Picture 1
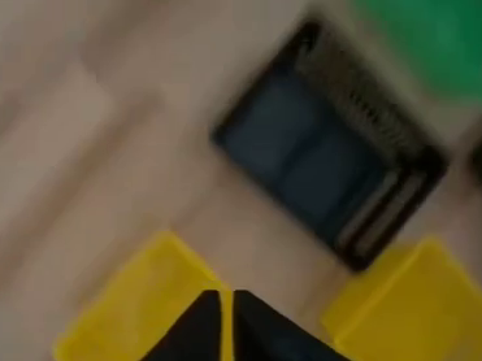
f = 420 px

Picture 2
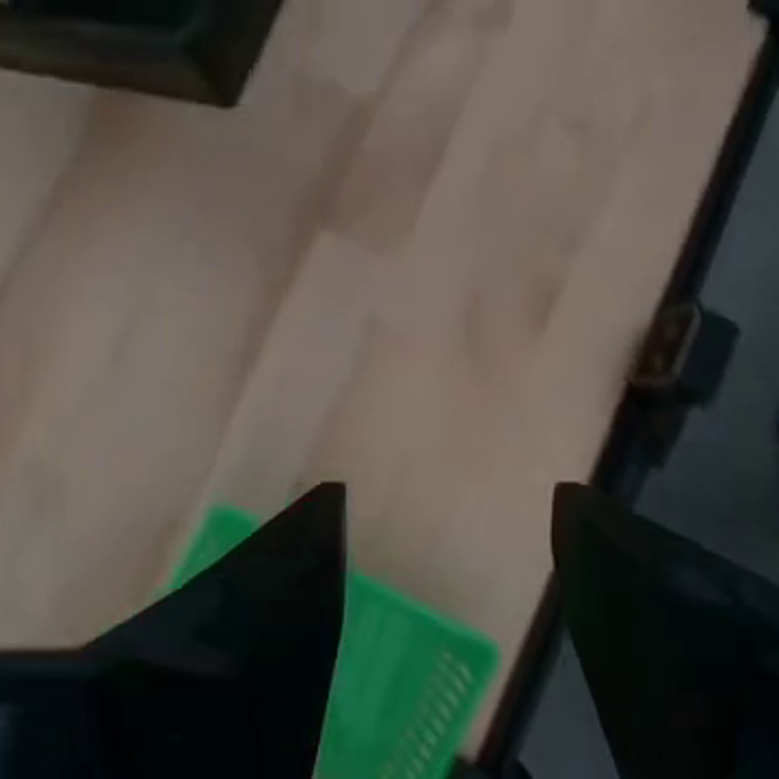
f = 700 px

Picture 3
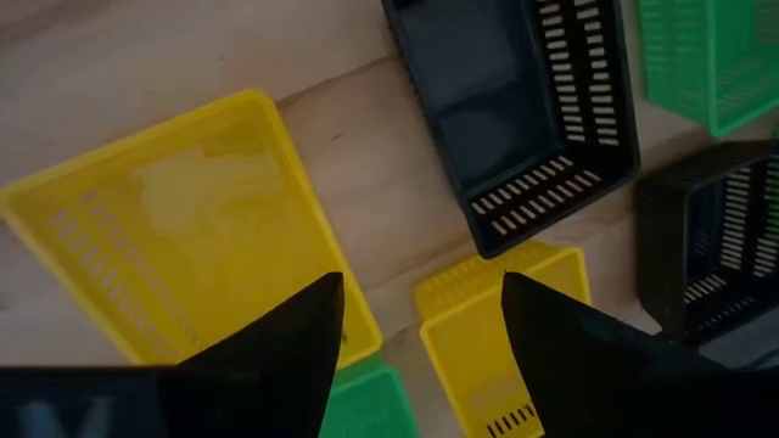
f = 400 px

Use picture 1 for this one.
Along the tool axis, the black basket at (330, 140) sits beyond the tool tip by 9.6 inches.
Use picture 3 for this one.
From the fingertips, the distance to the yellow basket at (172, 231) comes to 7.1 inches.
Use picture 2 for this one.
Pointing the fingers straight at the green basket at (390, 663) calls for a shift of 0.5 inches left and 8.3 inches down.
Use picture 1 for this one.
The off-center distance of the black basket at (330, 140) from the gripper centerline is 3.9 inches right.
